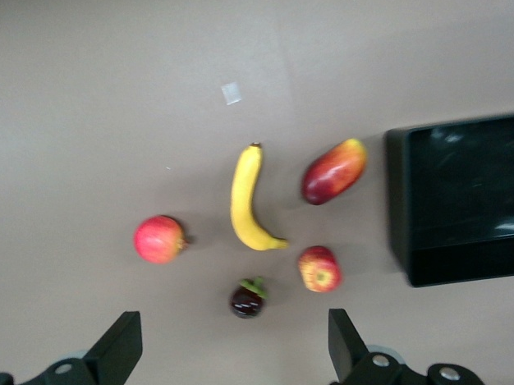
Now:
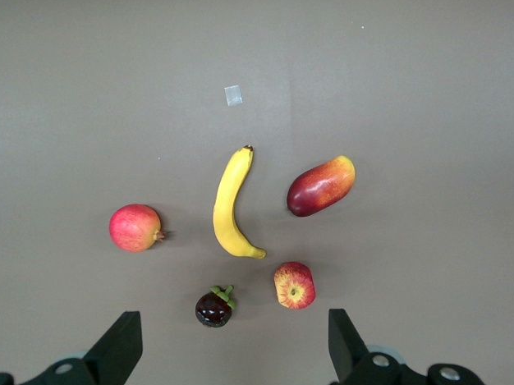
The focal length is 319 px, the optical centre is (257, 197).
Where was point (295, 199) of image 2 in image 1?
[309, 188]
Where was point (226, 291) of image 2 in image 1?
[254, 282]
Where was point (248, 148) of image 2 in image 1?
[256, 146]
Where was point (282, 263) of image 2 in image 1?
[305, 248]
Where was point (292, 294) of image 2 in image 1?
[319, 279]
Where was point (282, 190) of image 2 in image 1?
[295, 180]
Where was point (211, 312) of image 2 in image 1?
[244, 305]
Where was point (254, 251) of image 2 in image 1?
[276, 243]
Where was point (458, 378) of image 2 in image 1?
on the gripper
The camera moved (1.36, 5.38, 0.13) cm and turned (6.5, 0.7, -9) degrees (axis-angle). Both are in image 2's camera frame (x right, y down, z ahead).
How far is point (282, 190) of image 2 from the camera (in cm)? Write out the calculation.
Same point in image 1: (295, 180)
Lens distortion: small
Without the rotation = (295, 180) rotated by (-6.5, -0.7, 9) degrees = (290, 222)
Parallax in y = 222 − 190 = 32 px
Pixels from centre = 222 − 197 = 25 px
Depth = (focal length × move down − pixels from centre × move ahead) / parallax = (319 × 5.38 − 25 × 0.13) / 32 = (1716.22 − 3.25) / 32 = 1712.97 / 32 = 53.5 cm
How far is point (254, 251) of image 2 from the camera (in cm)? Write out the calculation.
Same point in image 1: (276, 243)
Lens distortion: small
Without the rotation = (276, 243) rotated by (-6.5, -0.7, 9) degrees = (262, 283)
Parallax in y = 283 − 251 = 32 px
Pixels from centre = 283 − 197 = 86 px
Depth = (focal length × move down − pixels from centre × move ahead) / parallax = (319 × 5.38 − 86 × 0.13) / 32 = (1716.22 − 11.18) / 32 = 1705.04 / 32 = 53.3 cm
